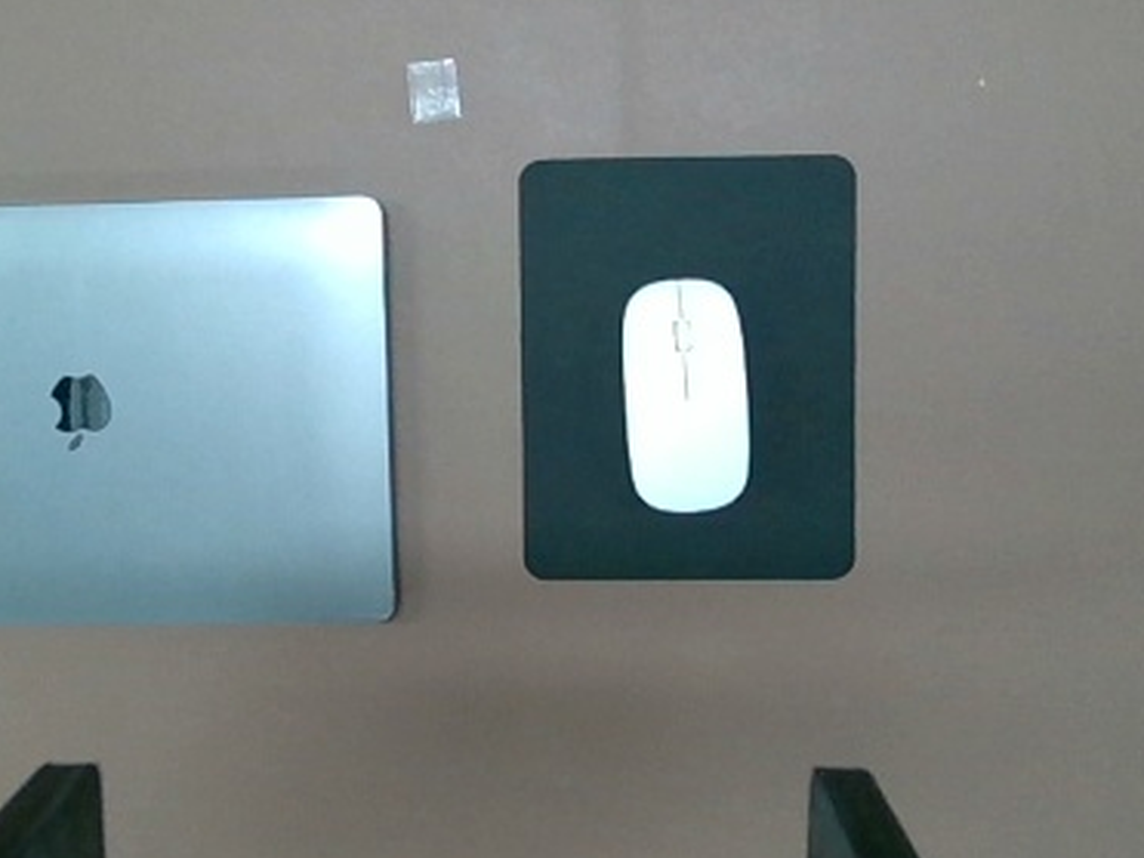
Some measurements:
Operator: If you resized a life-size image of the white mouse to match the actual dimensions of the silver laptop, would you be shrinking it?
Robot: No.
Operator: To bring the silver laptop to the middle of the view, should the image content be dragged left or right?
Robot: Right.
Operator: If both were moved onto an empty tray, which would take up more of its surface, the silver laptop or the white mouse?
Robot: The silver laptop.
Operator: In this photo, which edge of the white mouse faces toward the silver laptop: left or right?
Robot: Left.
